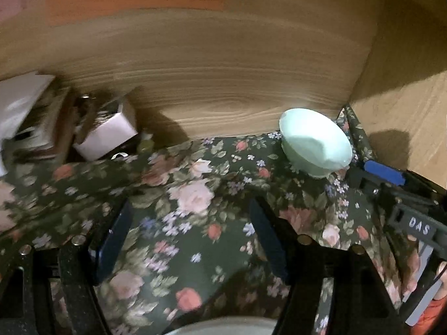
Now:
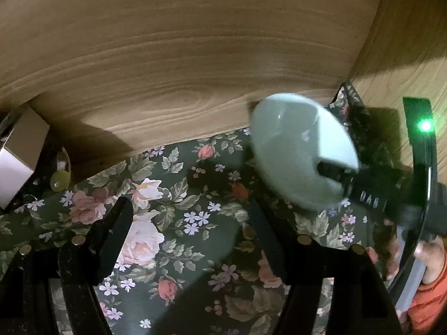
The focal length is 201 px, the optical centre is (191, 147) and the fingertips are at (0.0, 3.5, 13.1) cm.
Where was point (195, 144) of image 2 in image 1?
[234, 140]
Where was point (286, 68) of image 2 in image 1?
[302, 93]
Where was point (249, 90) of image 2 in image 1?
[276, 105]
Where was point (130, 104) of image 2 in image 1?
[195, 105]
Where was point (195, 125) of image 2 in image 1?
[235, 126]
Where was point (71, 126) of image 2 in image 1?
[150, 114]
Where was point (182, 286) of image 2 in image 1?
[225, 230]
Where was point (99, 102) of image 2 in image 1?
[175, 100]
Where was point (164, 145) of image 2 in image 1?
[214, 137]
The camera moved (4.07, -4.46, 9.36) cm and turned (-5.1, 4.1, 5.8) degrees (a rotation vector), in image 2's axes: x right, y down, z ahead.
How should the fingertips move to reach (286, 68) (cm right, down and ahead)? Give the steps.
In image 1: (302, 93)
Lens distortion: too large to triangulate
Depth by eye ≈ 21.4 cm
Right of the camera ≈ 11.6 cm
Down from the camera ≈ -9.7 cm
Offset = (right, down, depth) − fingertips = (11.6, -9.7, 21.4) − (0.0, 3.5, 13.1) = (11.6, -13.2, 8.3) cm
Would closing now pinch that exact spot? no
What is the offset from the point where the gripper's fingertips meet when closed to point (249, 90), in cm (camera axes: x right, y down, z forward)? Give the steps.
In image 1: (276, 105)
Lens distortion: too large to triangulate
Depth by eye ≈ 22.7 cm
Right of the camera ≈ 6.9 cm
Down from the camera ≈ -6.9 cm
Offset = (right, down, depth) − fingertips = (6.9, -6.9, 22.7) − (0.0, 3.5, 13.1) = (6.9, -10.4, 9.6) cm
Would closing now pinch that exact spot? no
